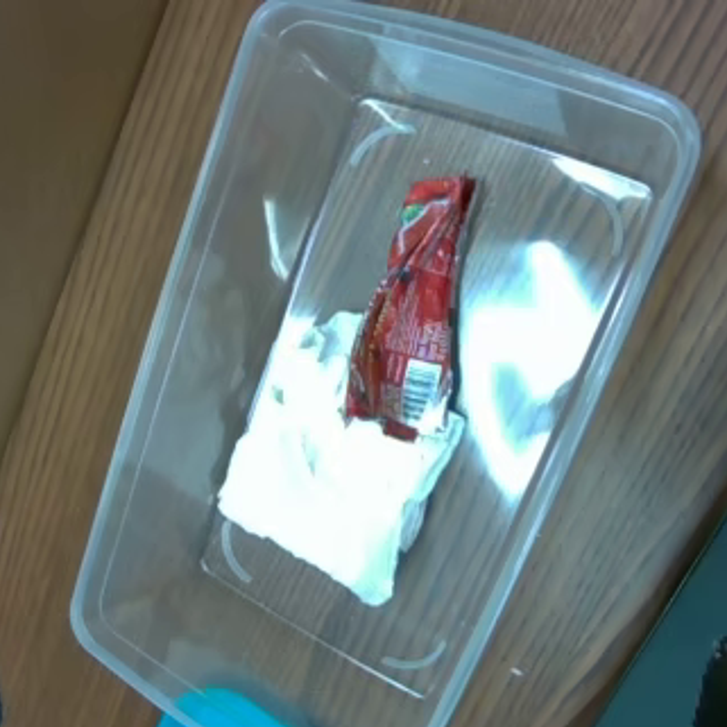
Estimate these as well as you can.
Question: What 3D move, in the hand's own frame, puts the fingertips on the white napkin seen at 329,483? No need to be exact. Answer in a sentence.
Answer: The fingertips will meet the white napkin seen at 329,483 after a gripper-frame move of 1 cm left, 14 cm down and 28 cm forward.

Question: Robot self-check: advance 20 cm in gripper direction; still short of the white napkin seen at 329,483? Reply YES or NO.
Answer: YES

